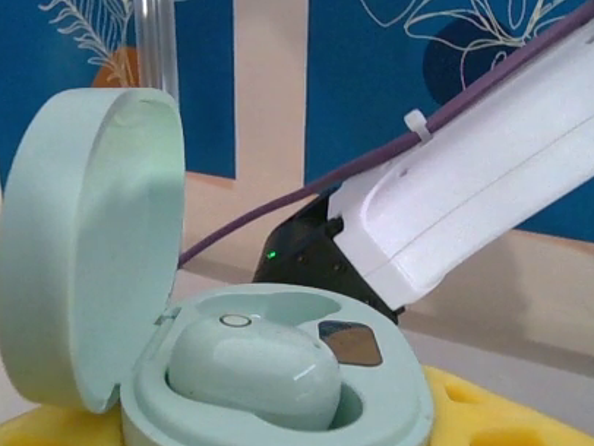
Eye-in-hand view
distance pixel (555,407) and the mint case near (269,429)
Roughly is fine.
approximately 61 centimetres
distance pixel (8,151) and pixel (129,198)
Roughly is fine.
approximately 64 centimetres
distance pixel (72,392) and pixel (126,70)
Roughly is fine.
approximately 80 centimetres
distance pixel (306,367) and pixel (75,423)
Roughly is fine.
approximately 3 centimetres
